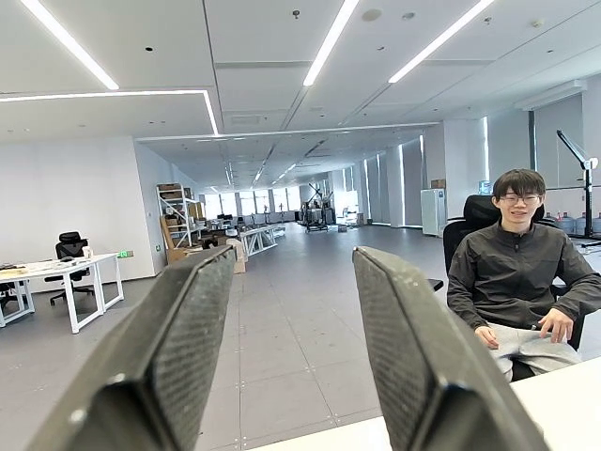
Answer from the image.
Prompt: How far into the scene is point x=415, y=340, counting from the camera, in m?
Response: 0.057 metres

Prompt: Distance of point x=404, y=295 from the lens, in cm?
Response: 6.4 centimetres

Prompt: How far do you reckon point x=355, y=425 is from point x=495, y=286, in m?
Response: 1.025 metres

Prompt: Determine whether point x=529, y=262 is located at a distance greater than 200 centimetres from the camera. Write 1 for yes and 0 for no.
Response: 0

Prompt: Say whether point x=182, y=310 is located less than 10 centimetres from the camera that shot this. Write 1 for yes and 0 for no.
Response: 1

